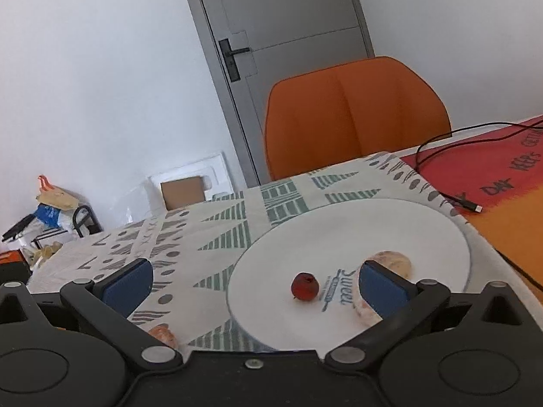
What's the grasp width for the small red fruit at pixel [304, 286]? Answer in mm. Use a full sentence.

The breadth of the small red fruit at pixel [304, 286] is about 25 mm.

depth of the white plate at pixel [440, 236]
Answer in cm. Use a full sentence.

Along the camera's viewing axis, the white plate at pixel [440, 236] is 24.9 cm out.

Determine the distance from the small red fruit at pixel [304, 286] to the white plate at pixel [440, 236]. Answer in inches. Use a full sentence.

The small red fruit at pixel [304, 286] and the white plate at pixel [440, 236] sit about 5.1 in from each other.

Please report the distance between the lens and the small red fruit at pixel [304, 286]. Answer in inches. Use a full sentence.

The small red fruit at pixel [304, 286] sits 10.5 in from the camera.

